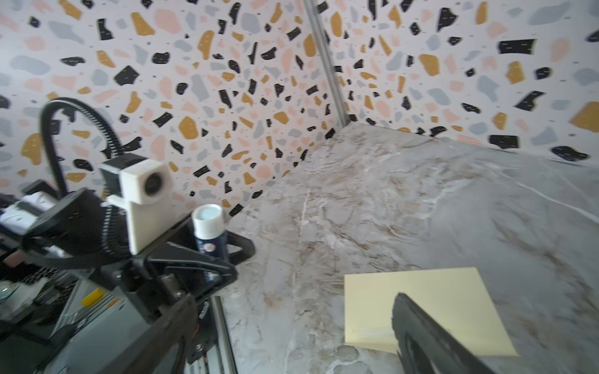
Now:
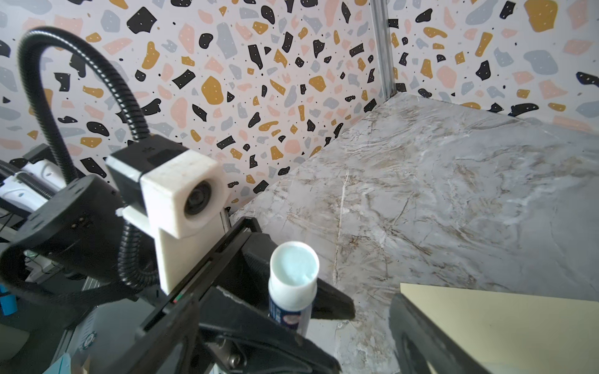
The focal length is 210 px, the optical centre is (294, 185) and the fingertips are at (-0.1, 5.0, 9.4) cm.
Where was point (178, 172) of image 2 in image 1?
[141, 167]
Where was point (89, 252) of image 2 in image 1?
[78, 236]
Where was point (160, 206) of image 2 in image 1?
[130, 186]
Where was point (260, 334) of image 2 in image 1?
[191, 260]
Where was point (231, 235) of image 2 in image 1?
[182, 220]
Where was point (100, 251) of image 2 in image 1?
[86, 236]
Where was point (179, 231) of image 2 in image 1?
[140, 199]
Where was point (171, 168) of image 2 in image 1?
[137, 166]
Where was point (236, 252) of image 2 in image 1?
[183, 226]
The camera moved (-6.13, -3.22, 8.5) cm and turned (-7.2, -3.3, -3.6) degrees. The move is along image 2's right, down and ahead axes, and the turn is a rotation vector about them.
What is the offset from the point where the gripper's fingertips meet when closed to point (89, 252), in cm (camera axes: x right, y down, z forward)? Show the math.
In image 1: (78, 236)
Lens distortion: small
Without the rotation = (78, 236) rotated by (7.2, 3.3, 3.6) degrees = (103, 195)
Parallax in y = 195 − 252 = -57 px
Pixels from centre = 195 − 185 = 10 px
Depth = (focal length × move down − pixels from centre × move ahead) ÷ parallax = (210 × (-3.22) − 10 × 8.5) ÷ (-57) = (-676.2 − 85) ÷ (-57) = -761.2 ÷ (-57) = 13.4 cm
Right of the camera ≈ -13.1 cm
Down from the camera ≈ 4.0 cm
Offset = (right, down, depth) − fingertips = (-13.1, 4.0, 13.4) − (-0.1, 5.0, 9.4) = (-13.0, -1.0, 4.0) cm
Between the fingers? no
